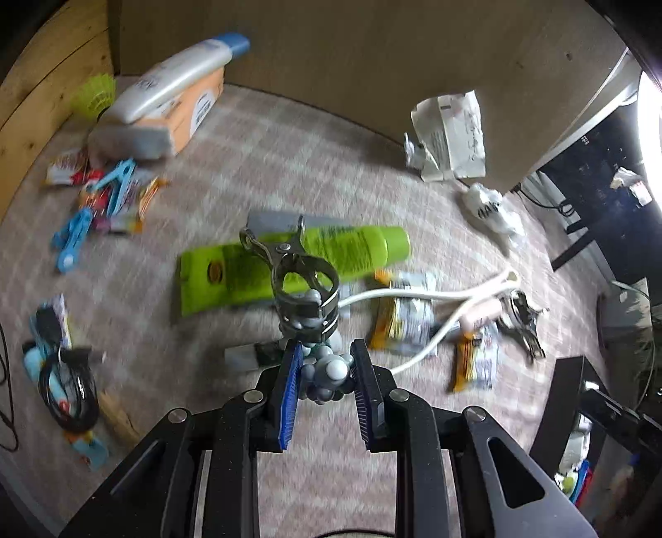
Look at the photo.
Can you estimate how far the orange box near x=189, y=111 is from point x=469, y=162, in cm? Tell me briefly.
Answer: Best guess: 25.7 centimeters.
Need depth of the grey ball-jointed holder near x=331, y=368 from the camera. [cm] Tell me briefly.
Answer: 10.0 centimeters or so.
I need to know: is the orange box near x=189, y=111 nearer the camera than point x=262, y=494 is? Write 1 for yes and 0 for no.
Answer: 0
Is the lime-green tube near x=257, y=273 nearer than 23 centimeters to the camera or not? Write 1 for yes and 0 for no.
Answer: 1
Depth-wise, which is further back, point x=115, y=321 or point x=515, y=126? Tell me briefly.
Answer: Probably point x=515, y=126.
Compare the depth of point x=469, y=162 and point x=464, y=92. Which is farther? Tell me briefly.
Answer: Looks like point x=469, y=162.
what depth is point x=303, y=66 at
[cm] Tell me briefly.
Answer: Looks like 18.0 centimeters.
